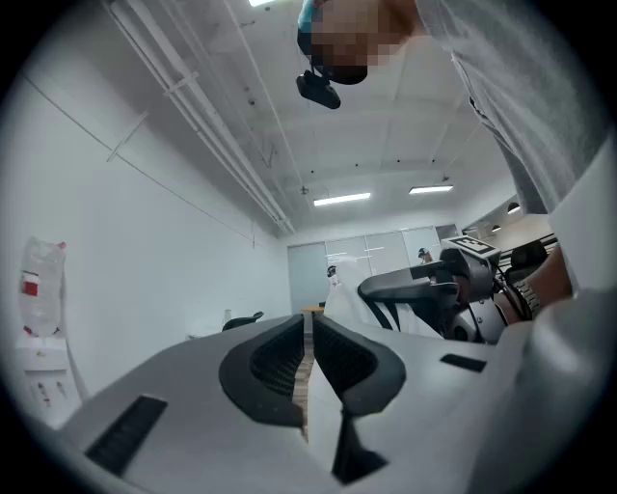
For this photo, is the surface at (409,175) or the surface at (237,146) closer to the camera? surface at (237,146)
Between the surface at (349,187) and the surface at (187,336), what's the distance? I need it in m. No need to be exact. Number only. 4.2
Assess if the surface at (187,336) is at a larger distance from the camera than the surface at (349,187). No
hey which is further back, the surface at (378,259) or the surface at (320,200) surface at (378,259)
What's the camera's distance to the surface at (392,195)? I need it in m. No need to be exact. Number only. 3.8
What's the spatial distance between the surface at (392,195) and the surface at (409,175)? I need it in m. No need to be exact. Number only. 0.8
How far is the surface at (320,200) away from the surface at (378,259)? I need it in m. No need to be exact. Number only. 2.2
